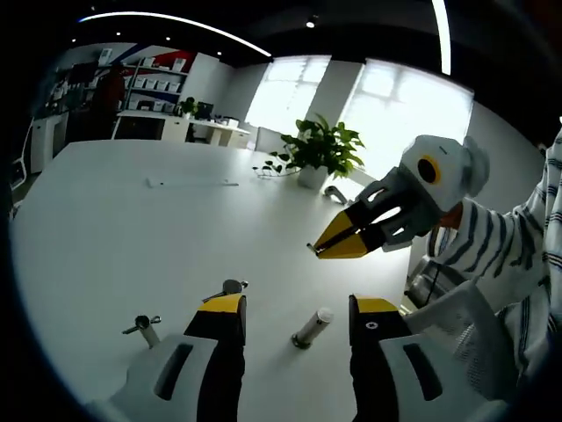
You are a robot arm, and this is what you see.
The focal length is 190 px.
<question>What's the depth of the spot at pixel (x=327, y=266) in this frame, in cm? No need to be exact.</question>
<answer>37</answer>
<question>depth from camera for the spot at pixel (x=179, y=202)
[cm] No need to be exact.</question>
<answer>36</answer>
<question>Not the pixel distance, the real one: how far is the spot at pixel (x=327, y=266) from the spot at pixel (x=293, y=256), in cm? No need to be exact.</question>
<answer>8</answer>
<question>Depth difference? the spot at pixel (x=293, y=256) vs. the spot at pixel (x=436, y=221). [cm] No need to be exact.</question>
<answer>21</answer>
<question>the spot at pixel (x=192, y=70) further than 220cm from cam</question>
<answer>Yes</answer>
